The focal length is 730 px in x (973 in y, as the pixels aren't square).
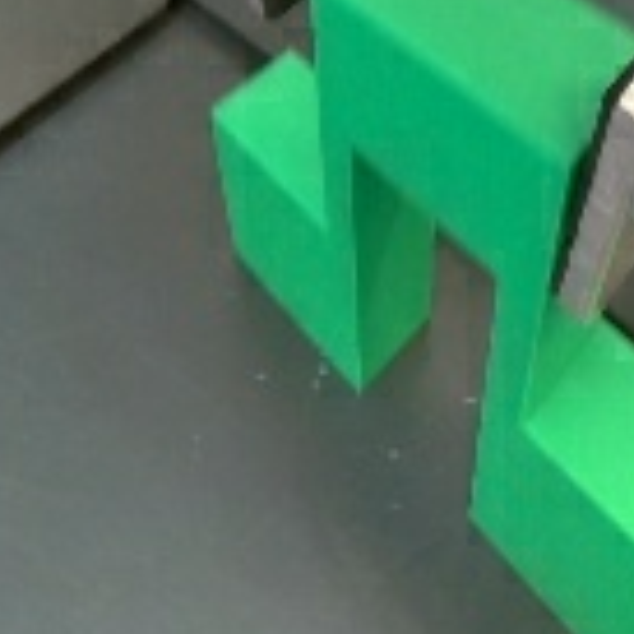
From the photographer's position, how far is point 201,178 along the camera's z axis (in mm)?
262

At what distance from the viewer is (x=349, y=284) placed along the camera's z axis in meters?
0.19

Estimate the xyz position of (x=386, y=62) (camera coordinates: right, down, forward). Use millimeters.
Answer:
(14, -37, 139)

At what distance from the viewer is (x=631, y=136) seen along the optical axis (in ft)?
0.33

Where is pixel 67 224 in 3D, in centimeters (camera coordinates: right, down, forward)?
(-8.5, -2.4, 25.5)

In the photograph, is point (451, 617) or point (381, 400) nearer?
point (451, 617)

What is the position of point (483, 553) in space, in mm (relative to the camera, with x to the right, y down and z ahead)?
(43, 46, 188)

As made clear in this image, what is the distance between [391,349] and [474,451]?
33 millimetres

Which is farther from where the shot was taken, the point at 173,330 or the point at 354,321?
the point at 173,330

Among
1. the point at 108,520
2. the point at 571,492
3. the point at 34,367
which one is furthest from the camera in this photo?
the point at 34,367

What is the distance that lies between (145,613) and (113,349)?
0.215 ft

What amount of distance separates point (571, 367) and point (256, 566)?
0.09 m

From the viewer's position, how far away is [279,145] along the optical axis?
19.8 cm

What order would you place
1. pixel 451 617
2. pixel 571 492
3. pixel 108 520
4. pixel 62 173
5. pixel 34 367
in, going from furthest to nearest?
pixel 62 173 > pixel 34 367 > pixel 108 520 > pixel 451 617 > pixel 571 492

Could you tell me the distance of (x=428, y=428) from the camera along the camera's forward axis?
0.21 m

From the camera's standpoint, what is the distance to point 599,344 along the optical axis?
0.17 m

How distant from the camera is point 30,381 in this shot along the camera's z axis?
0.23m

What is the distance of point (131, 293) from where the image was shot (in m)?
0.24

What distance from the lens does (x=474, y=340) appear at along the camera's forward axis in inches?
8.63

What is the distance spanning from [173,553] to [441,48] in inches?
4.78

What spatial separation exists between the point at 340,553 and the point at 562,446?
6.5cm

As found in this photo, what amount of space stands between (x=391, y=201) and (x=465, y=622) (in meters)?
0.08

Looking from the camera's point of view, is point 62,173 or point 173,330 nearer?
point 173,330
